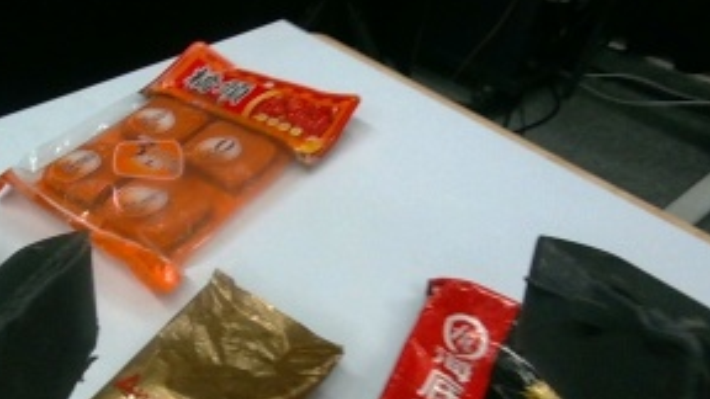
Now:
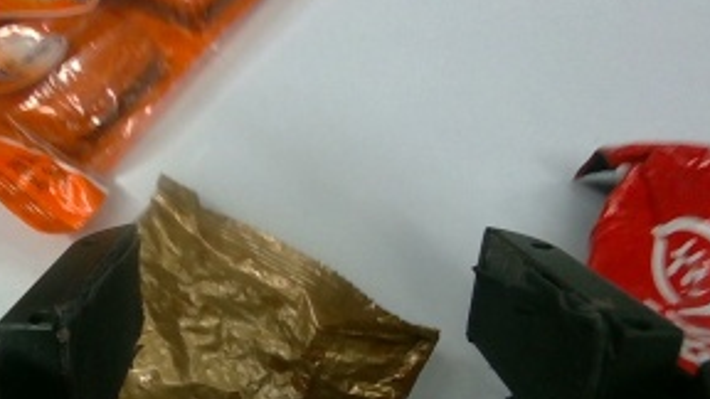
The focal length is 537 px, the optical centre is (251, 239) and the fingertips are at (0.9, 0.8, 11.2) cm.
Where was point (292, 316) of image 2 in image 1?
[276, 342]
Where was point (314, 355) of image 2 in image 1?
[285, 359]
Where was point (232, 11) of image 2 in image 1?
[255, 188]
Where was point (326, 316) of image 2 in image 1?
[292, 344]
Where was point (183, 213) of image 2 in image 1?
[225, 289]
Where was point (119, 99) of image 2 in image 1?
[192, 228]
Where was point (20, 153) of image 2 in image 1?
[139, 250]
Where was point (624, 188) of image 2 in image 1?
[435, 297]
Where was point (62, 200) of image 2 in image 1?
[161, 276]
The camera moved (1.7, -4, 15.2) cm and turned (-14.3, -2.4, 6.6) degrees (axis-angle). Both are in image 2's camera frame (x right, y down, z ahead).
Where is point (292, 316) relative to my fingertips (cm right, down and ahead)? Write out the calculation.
In image 1: (276, 342)
Lens distortion: small
Corrected for the turn = (276, 342) rotated by (14.3, 2.4, -6.6) degrees = (302, 202)
Parallax in y = 202 − 316 = -114 px
Pixels from centre = 202 − 239 = -37 px
Depth = (focal length × move down − pixels from centre × move ahead) / parallax = (537 × (-4) − (-37) × 15.2) / (-114) = (-2148 − (-562.4)) / (-114) = -1585.6 / (-114) = 13.9 cm
Right of the camera = (x − centre x) × depth / focal length = (292 − 251) × 13.9 / 537 = 1.1 cm
Down from the camera = (y − centre y) × depth / focal length = (316 − 239) × 13.9 / 537 = 2.0 cm
From the fingertips = (right, down, depth) − fingertips = (1.1, 2.0, 13.9) − (0.9, 0.8, 11.2) = (0.2, 1.2, 2.7) cm
Would closing now pinch that exact spot? no
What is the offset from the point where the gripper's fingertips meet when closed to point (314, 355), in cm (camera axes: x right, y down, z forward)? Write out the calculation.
In image 1: (285, 359)
Lens distortion: small
Corrected for the turn = (285, 359) rotated by (14.3, 2.4, -6.6) degrees = (312, 218)
Parallax in y = 218 − 355 = -137 px
Pixels from centre = 218 − 239 = -21 px
Depth = (focal length × move down − pixels from centre × move ahead) / parallax = (537 × (-4) − (-21) × 15.2) / (-137) = (-2148 − (-319.2)) / (-137) = -1828.8 / (-137) = 13.3 cm
Right of the camera = (x − centre x) × depth / focal length = (314 − 251) × 13.3 / 537 = 1.6 cm
Down from the camera = (y − centre y) × depth / focal length = (355 − 239) × 13.3 / 537 = 2.9 cm
From the fingertips = (right, down, depth) − fingertips = (1.6, 2.9, 13.3) − (0.9, 0.8, 11.2) = (0.7, 2.1, 2.1) cm
Would closing now pinch that exact spot? no
